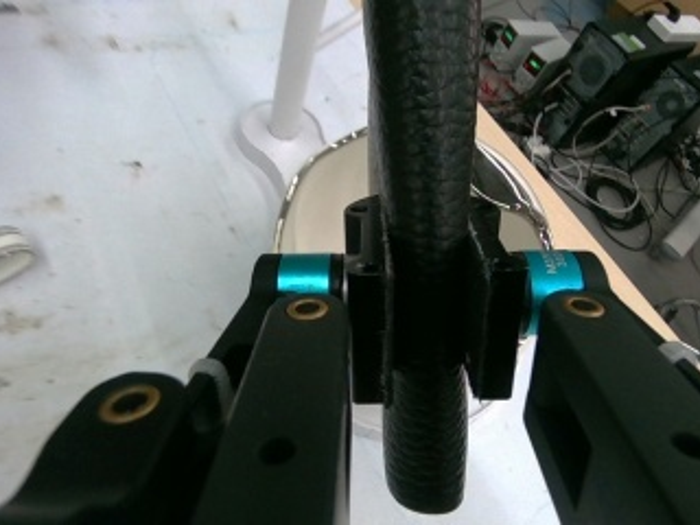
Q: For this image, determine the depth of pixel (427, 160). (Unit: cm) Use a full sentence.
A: Seen from the camera, pixel (427, 160) lies at a depth of 9.0 cm.
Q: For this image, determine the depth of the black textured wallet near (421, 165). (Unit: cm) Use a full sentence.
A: Seen from the camera, the black textured wallet near (421, 165) lies at a depth of 9.1 cm.
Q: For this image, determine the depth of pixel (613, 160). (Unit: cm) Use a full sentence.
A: Seen from the camera, pixel (613, 160) lies at a depth of 149.6 cm.
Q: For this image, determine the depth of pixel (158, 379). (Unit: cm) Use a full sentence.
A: Seen from the camera, pixel (158, 379) lies at a depth of 6.4 cm.
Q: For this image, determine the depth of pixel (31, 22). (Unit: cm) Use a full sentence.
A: Seen from the camera, pixel (31, 22) lies at a depth of 35.3 cm.
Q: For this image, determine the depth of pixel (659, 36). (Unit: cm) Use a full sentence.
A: Seen from the camera, pixel (659, 36) lies at a depth of 129.9 cm.
